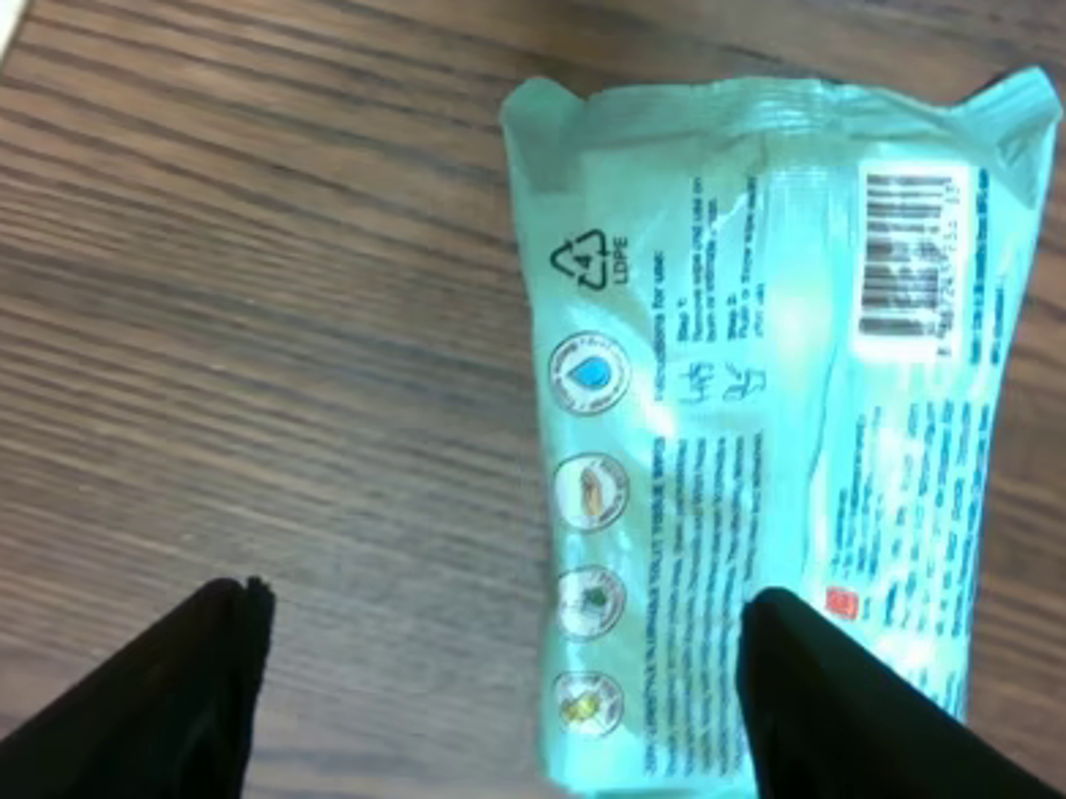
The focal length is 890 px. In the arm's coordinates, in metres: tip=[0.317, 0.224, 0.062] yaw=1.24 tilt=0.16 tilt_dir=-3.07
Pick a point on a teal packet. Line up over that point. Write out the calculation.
Teal packet: at (775, 364)
Going straight down, the gripper lands at: (530, 416)
Offset right in the picture ≈ 0.039 m
Offset up in the picture ≈ 0.011 m
Picture right, in the arm's axes = (cos(yaw), sin(yaw)) = (cos(1.24), sin(1.24)) = (0.325, 0.946)
Picture up, in the arm's axes = (-sin(yaw), cos(yaw)) = (-0.946, 0.325)
Move = offset right · picture right + offset up · picture up = 0.039 · (0.325, 0.946) + 0.011 · (-0.946, 0.325) = (0.002, 0.040) m
Target = tip + move = (0.317, 0.224) + (0.002, 0.040) = (0.319, 0.264) m
Distance to move = √(0.002² + 0.040²) = 0.040 m
Lined up before the move (within 0.02 m)? 0.040 ≥ 0.02, so no
